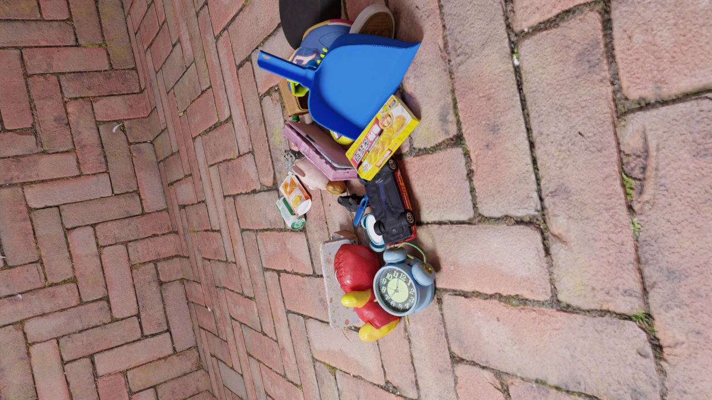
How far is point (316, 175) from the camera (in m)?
1.152
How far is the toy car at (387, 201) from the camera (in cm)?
99.7
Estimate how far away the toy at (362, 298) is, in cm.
110.0
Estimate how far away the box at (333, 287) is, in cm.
121.9
